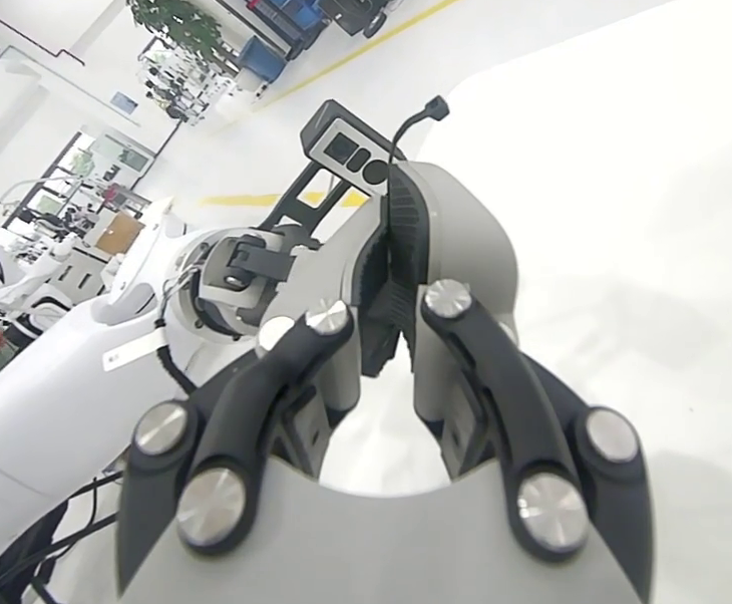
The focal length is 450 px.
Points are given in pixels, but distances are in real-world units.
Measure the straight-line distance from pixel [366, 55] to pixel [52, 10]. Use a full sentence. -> From pixel [366, 55] to pixel [52, 10] it is 5.06 m.
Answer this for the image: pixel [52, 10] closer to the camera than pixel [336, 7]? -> No
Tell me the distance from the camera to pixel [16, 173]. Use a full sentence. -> The camera is separated from pixel [16, 173] by 5.69 m.
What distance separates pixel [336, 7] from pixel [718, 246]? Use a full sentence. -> Taking depth into account, pixel [336, 7] and pixel [718, 246] are 3.95 m apart.
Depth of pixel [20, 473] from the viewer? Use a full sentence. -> The z-distance from the camera to pixel [20, 473] is 0.31 m.
